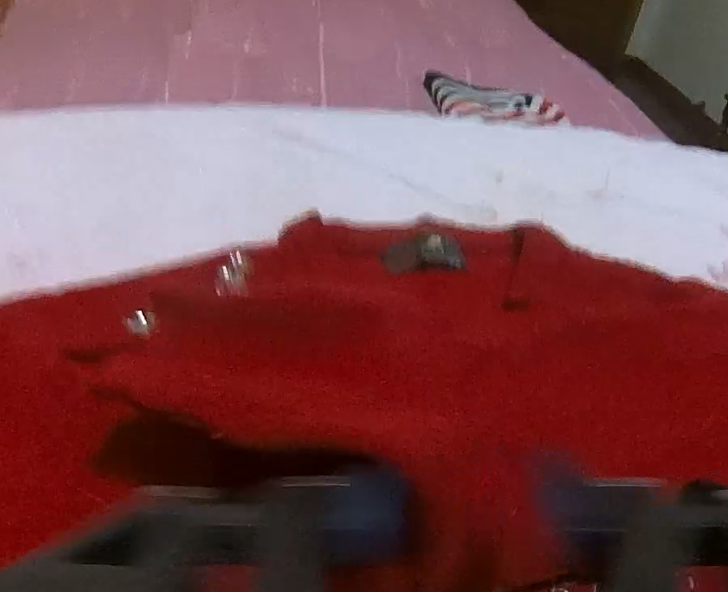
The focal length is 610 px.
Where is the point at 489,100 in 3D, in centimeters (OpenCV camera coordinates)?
(21.2, -34.7, 101.5)

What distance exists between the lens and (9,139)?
0.36m

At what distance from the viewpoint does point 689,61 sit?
2.72m

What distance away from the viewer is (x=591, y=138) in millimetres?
449

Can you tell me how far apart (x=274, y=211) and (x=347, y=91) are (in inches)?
28.72

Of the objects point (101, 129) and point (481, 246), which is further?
point (101, 129)

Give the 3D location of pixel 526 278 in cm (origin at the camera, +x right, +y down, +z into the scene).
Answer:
(7.8, -0.9, 28.7)

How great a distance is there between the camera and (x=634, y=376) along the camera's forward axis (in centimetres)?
23.3

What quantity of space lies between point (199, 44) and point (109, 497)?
3.723ft

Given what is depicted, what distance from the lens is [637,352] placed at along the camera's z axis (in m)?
0.24

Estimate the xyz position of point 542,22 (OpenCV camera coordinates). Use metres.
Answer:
(0.897, -1.469, 2.898)

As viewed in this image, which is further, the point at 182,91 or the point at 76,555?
the point at 182,91

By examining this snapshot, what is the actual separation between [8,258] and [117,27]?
53.09 inches

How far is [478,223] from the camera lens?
33.6cm

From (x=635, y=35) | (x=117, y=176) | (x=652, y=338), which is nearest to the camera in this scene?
(x=652, y=338)

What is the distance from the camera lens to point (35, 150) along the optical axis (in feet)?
1.15

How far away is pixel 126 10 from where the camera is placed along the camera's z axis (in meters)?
1.47

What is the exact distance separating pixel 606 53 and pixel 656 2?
1.432ft

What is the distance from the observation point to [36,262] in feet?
0.91

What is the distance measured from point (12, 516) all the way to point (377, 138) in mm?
316

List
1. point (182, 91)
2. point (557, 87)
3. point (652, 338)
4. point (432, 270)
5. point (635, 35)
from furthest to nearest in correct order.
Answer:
point (635, 35), point (557, 87), point (182, 91), point (432, 270), point (652, 338)

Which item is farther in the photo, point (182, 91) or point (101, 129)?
point (182, 91)

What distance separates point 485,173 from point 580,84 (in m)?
0.96
